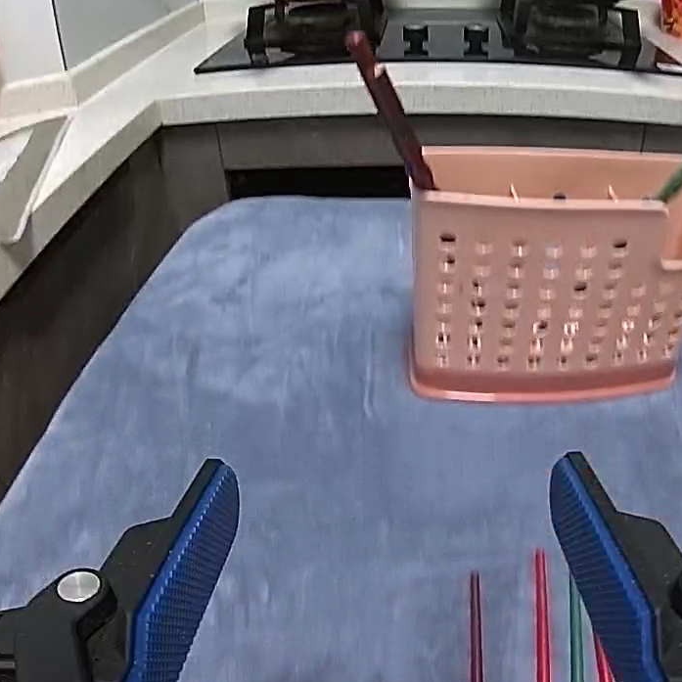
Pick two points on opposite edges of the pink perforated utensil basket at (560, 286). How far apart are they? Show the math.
True span: about 16.0 cm
Opposite edges: (562, 400), (565, 149)
Apparent span = sqrt((565 - 562)^2 + (400 - 149)^2) = 251 px
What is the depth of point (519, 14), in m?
0.922
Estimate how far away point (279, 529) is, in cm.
30.7
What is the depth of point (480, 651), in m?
0.250
